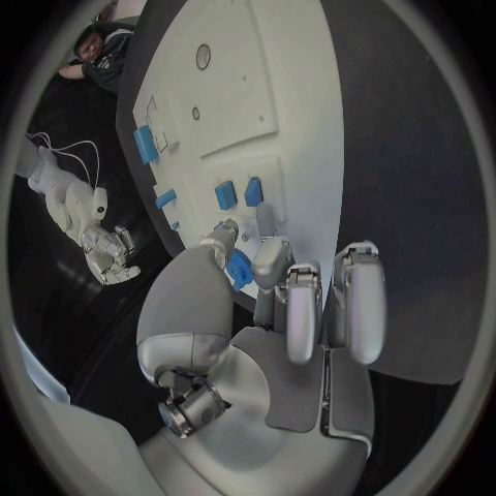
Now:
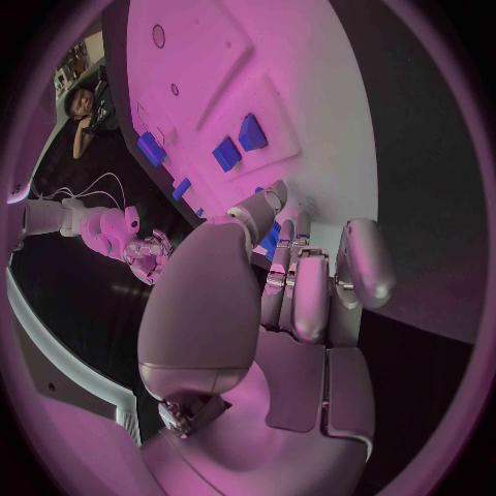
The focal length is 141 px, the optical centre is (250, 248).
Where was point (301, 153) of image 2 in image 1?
[285, 222]
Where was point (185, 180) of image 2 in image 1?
[171, 191]
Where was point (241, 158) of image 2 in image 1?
[236, 203]
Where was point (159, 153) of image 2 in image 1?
[152, 153]
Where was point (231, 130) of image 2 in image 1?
[236, 179]
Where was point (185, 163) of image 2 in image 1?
[175, 177]
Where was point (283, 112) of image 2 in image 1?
[282, 189]
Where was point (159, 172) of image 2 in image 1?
[144, 169]
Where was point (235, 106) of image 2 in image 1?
[246, 165]
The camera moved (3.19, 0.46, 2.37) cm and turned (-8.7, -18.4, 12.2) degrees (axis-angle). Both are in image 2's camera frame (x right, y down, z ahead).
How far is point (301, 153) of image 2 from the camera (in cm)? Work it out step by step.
In image 1: (285, 222)
Lens distortion: too large to triangulate
Estimated depth ~ 9.7 cm
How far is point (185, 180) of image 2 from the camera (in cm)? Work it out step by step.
In image 1: (171, 191)
Lens distortion: too large to triangulate
Estimated depth ~ 23.5 cm
